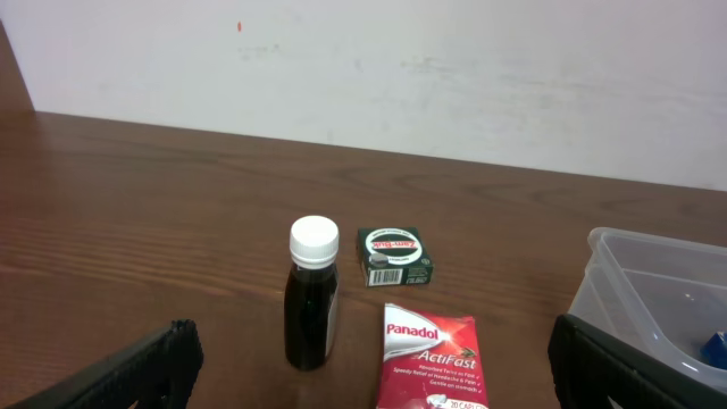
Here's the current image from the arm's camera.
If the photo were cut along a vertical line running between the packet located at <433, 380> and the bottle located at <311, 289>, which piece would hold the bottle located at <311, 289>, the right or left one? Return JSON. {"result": "left"}
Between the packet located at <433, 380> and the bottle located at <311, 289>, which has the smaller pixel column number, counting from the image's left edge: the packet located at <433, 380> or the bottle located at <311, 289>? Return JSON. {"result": "the bottle"}
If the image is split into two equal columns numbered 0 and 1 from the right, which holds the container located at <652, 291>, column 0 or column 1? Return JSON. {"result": "column 0"}
